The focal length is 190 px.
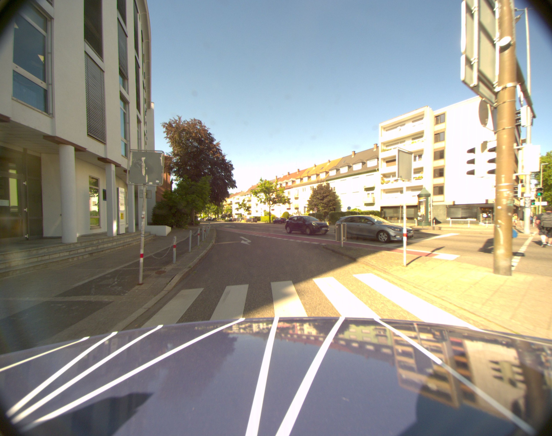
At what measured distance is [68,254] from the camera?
6420mm

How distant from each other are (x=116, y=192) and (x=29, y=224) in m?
3.15

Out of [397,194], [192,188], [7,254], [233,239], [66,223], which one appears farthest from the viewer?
[397,194]

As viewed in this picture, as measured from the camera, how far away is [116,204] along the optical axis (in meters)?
9.82

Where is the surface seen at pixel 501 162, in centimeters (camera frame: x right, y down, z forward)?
(495, -126, 428)

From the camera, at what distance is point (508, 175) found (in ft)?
13.8

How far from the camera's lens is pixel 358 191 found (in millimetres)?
39791

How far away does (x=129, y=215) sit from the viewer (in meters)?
11.4

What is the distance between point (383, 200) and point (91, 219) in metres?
38.0

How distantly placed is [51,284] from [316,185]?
145 feet

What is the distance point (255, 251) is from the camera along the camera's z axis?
9408 mm

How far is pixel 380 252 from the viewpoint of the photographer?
26.3ft

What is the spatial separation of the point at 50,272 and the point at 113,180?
537 cm

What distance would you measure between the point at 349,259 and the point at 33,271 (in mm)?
9024

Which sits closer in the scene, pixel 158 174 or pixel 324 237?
pixel 158 174

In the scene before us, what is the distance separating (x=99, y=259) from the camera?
720 cm

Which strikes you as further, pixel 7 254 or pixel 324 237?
pixel 324 237

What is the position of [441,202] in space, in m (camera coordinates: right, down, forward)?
(25.93, -2.76, 30.56)

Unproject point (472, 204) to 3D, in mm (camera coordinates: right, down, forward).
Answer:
(28043, -2255, 27773)

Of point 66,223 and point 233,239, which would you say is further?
point 233,239

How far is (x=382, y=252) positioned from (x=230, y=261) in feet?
20.5

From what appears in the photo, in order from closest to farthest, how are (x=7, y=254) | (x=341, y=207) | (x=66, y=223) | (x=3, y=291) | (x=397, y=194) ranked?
(x=3, y=291)
(x=7, y=254)
(x=66, y=223)
(x=397, y=194)
(x=341, y=207)

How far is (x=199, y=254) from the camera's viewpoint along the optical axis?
8563 mm
